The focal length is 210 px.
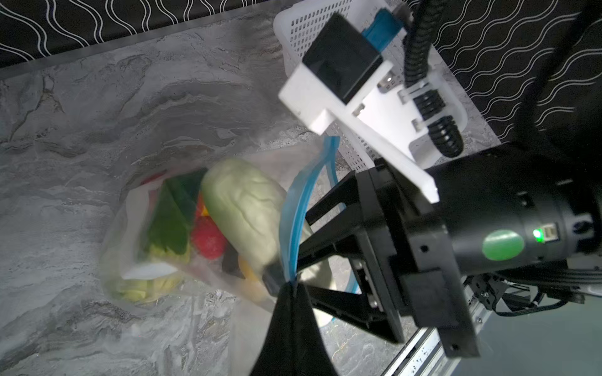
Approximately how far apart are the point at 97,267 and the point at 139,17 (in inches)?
16.54

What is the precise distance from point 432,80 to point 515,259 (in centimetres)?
8.6

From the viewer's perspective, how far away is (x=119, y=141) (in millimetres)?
345

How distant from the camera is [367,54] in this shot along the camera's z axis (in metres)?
0.094

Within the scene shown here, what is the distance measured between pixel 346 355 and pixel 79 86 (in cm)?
61.5

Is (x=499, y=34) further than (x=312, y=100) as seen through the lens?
Yes

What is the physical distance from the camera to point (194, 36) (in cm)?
42.6

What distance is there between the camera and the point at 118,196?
32.7 cm

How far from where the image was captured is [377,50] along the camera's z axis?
0.094m

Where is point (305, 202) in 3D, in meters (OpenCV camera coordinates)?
(0.005, 0.013, 0.111)

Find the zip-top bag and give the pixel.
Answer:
(130, 211)

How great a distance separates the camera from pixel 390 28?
10.0 centimetres

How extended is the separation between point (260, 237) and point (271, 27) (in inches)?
19.71

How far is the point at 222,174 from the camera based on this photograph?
13.2 centimetres

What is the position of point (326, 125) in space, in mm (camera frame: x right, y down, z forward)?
(16, -24, 109)

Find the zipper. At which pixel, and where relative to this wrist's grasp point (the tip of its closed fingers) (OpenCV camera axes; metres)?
(295, 221), offset (0.001, -0.029, 0.013)

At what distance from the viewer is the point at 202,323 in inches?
12.37

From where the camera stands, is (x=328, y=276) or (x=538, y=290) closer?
(x=328, y=276)
